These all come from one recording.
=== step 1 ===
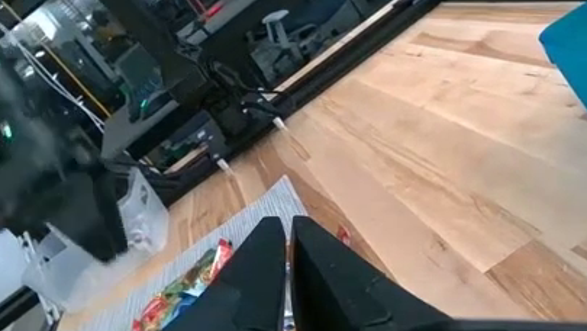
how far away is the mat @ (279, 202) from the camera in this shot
around 51.7 cm

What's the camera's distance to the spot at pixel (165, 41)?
around 63.7 cm

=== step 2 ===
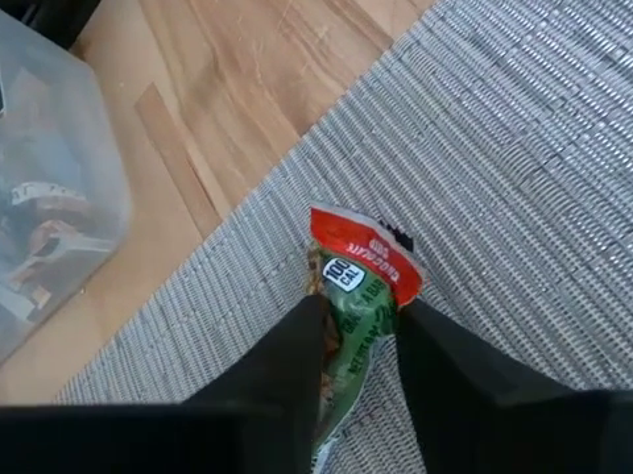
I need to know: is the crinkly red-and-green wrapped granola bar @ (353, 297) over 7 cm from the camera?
yes

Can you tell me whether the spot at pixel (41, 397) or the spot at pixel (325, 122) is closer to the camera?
the spot at pixel (325, 122)

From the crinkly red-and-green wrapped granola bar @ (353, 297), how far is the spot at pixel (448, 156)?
around 5.1 cm

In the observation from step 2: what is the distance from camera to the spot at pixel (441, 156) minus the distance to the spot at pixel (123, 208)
around -8.0 cm

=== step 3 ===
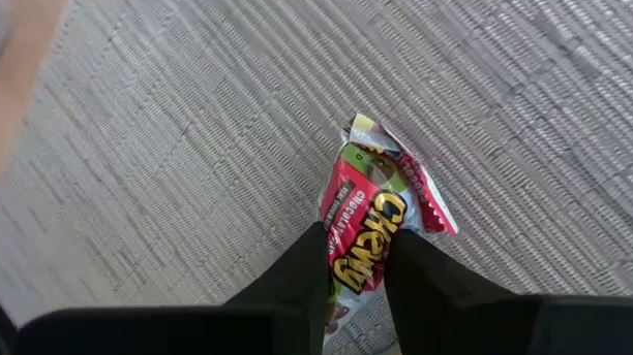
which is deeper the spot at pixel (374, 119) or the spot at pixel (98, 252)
the spot at pixel (98, 252)

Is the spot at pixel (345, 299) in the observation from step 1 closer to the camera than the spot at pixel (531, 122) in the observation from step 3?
yes

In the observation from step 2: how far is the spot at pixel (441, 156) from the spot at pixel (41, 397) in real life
around 22.6 cm

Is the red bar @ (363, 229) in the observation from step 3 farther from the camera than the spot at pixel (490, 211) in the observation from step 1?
no

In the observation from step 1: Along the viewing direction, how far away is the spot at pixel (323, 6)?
around 248.1 cm

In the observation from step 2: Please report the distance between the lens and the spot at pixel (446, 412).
around 7.1 cm

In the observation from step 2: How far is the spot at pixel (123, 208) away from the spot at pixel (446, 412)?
around 17.7 cm

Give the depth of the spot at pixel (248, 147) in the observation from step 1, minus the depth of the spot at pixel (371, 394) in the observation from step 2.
59.3 cm

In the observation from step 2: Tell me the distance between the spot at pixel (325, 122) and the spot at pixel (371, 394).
around 8.9 cm

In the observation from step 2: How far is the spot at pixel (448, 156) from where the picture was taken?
around 12.0 cm

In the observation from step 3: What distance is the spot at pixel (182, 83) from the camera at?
around 14.1 cm

